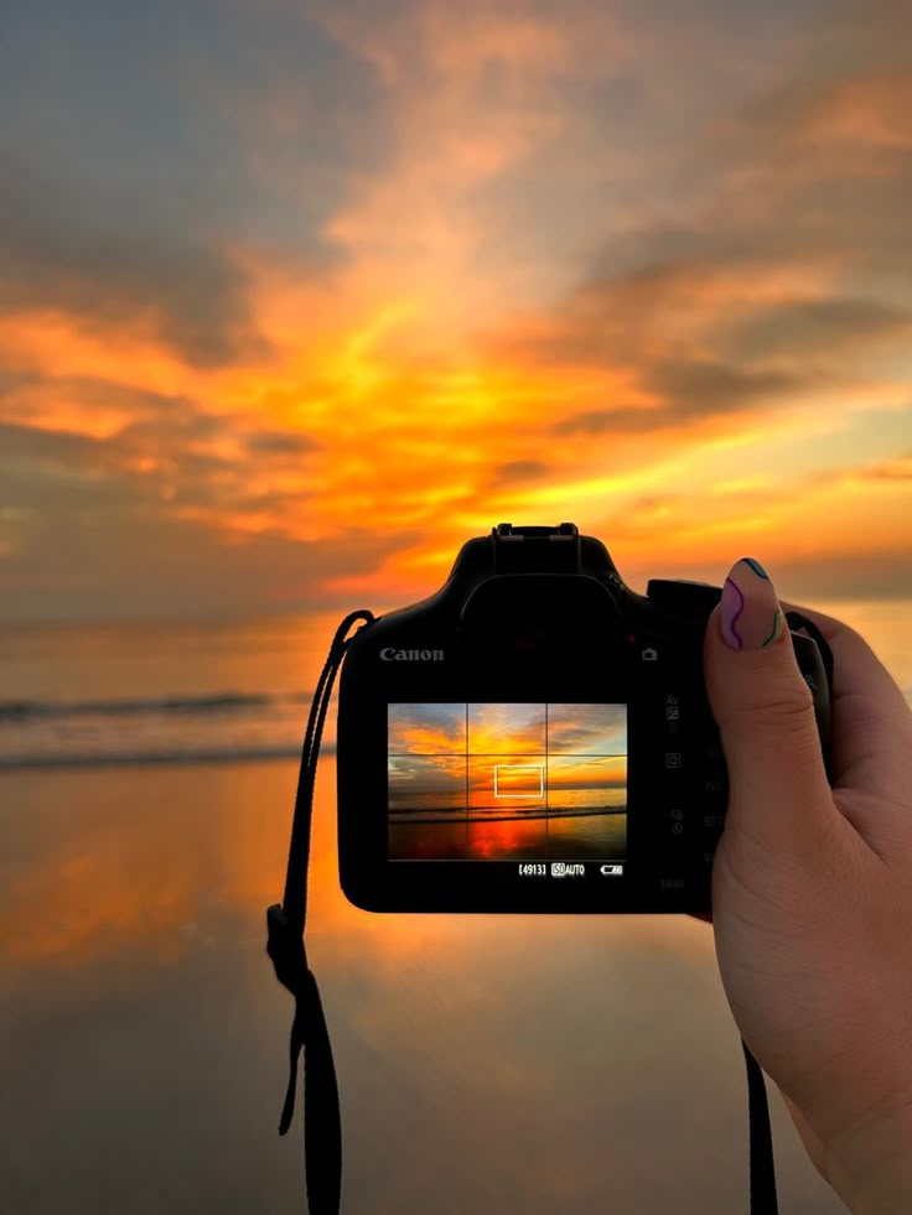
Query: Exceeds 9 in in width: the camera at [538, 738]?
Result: No.
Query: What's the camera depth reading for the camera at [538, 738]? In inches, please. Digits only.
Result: 14.0
